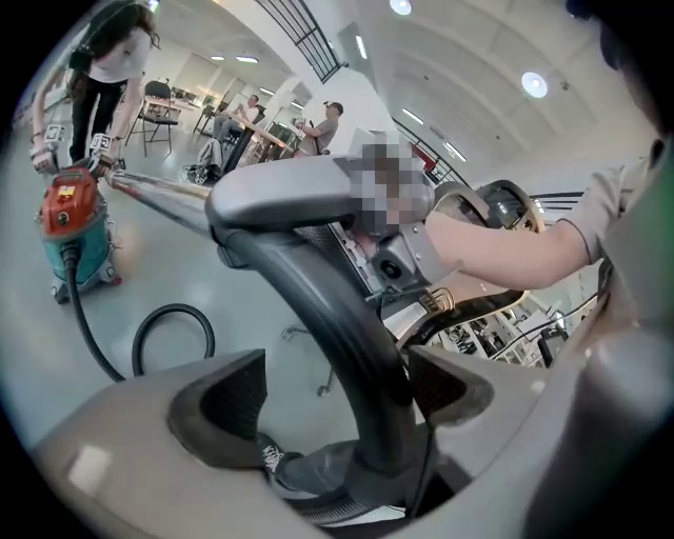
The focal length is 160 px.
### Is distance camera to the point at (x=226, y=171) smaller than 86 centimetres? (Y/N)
N.

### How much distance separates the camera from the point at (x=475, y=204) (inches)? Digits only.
14.9

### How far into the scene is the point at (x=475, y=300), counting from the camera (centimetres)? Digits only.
48.0

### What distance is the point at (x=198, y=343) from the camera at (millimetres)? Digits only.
509

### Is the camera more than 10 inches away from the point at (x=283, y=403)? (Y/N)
Y.

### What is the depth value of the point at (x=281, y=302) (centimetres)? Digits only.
99.9

